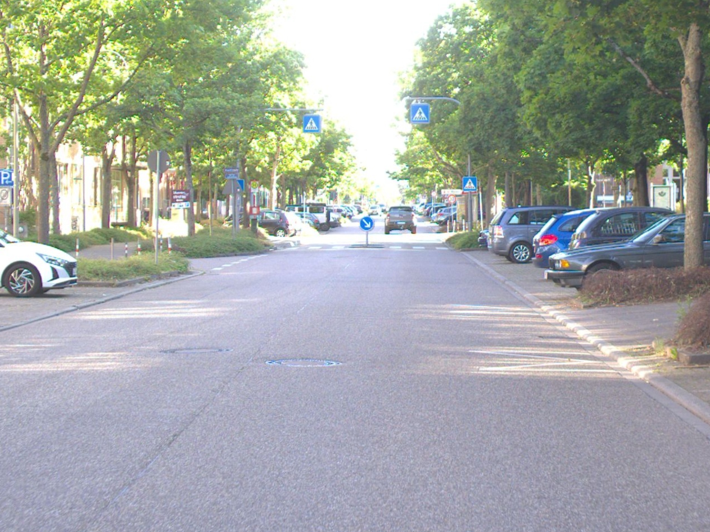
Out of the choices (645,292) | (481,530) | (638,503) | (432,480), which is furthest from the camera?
(645,292)

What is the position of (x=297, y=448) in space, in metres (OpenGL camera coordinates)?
(-0.38, -1.18, -12.57)

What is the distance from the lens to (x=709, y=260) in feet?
97.8

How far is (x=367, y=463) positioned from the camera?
39.4 feet

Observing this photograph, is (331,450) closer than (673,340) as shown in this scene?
Yes

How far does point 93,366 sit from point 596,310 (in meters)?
11.3

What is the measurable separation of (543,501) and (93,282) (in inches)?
1043

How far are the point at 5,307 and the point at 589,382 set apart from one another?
51.4ft

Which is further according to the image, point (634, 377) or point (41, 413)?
point (634, 377)

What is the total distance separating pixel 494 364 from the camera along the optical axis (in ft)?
63.5

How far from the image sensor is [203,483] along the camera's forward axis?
36.3 feet

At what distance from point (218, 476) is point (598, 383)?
6.88m

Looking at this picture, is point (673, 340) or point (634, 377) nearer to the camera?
point (634, 377)

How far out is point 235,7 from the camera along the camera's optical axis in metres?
41.2

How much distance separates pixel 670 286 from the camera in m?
29.4

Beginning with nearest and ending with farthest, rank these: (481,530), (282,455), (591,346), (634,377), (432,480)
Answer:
1. (481,530)
2. (432,480)
3. (282,455)
4. (634,377)
5. (591,346)

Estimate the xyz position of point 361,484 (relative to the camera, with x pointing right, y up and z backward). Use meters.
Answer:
(0.04, -1.24, -10.99)

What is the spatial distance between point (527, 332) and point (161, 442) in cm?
1235

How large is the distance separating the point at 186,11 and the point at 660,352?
2166 cm

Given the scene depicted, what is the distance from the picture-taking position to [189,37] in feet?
145

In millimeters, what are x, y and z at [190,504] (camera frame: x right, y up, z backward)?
(-870, -1254, -10270)

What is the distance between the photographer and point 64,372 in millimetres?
18736

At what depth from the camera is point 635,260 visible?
105 ft
